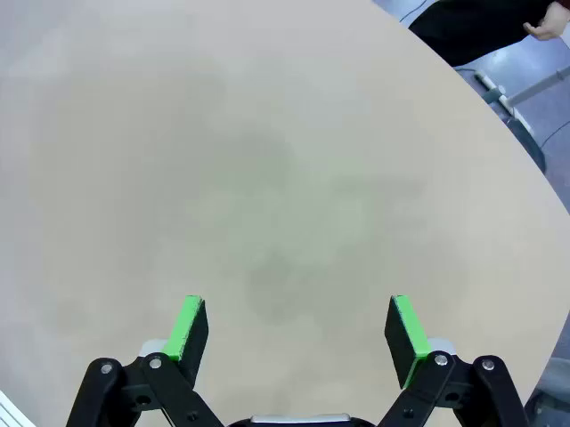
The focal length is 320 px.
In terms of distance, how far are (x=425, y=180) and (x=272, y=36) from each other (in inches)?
8.20

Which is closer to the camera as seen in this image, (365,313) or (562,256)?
(365,313)

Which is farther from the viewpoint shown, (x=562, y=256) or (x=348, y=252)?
(x=562, y=256)

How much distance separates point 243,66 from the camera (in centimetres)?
27.7

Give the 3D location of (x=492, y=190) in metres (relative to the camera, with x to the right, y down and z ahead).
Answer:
(0.233, -0.034, 0.312)

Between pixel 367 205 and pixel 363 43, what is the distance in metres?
0.180

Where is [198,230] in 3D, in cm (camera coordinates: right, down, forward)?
(-7.1, 0.8, 25.3)

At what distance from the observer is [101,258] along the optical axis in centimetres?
23.6

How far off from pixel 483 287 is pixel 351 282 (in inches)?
6.17

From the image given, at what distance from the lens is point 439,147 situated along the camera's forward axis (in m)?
0.304

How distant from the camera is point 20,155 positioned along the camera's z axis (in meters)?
0.230

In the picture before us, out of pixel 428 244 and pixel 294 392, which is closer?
pixel 294 392

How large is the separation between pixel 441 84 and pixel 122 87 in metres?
0.337

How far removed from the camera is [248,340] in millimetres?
250

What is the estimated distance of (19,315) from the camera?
213mm

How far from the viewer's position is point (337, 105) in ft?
0.947

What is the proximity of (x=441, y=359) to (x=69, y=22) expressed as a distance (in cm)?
42.8

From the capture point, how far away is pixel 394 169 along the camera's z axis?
0.954ft

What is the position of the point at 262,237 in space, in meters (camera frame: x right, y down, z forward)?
(-0.020, 0.014, 0.262)

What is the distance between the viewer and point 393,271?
10.95 inches

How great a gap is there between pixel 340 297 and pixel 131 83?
0.271m
